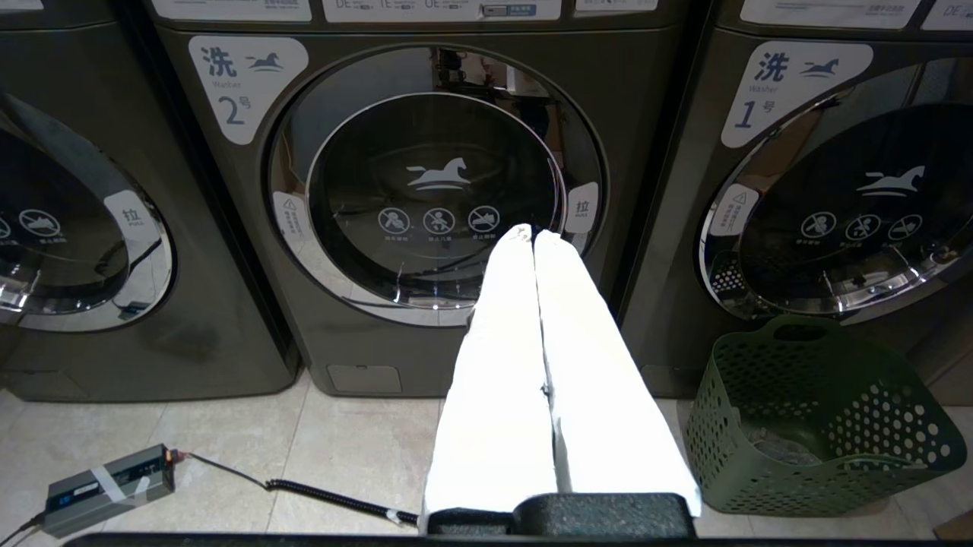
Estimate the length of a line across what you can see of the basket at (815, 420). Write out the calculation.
Physical size ≈ 40.6 cm
Edge pixels: (781, 316), (847, 513)
Size in pixels = √((847 - 781)² + (513 - 316)²) = 208 px
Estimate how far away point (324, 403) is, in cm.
119.9
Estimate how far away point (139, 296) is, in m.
0.919
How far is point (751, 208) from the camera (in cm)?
78.9
